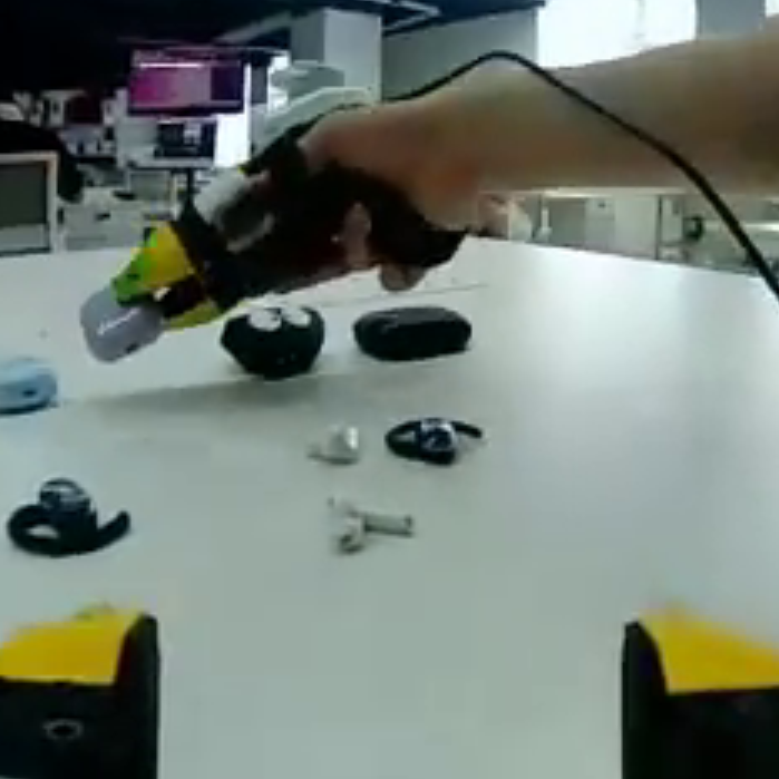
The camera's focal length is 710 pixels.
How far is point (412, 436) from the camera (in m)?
0.340
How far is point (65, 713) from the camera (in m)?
0.072
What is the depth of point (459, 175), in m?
0.372
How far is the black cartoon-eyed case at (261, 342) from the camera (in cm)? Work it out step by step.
Real span ≈ 6.6 cm
Opposite edges: (222, 342), (322, 342)
Apparent span = 322 - 222 = 100 px
Distance = focal length · real span / apparent span = 710 · 6.6 / 100 = 46.9 cm
